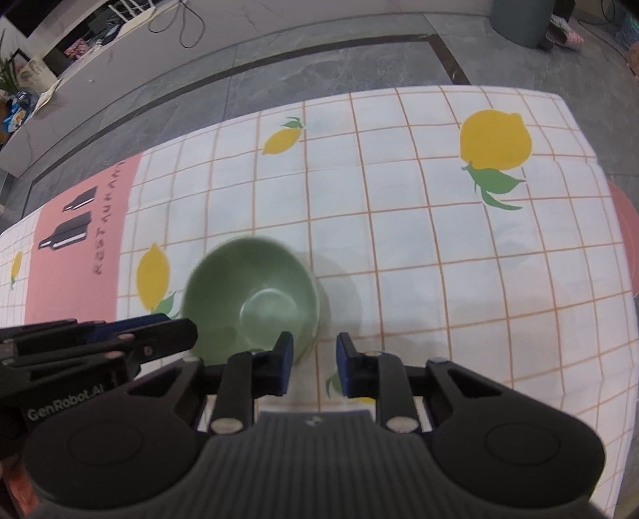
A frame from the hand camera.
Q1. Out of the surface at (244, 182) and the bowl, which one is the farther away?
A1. surface at (244, 182)

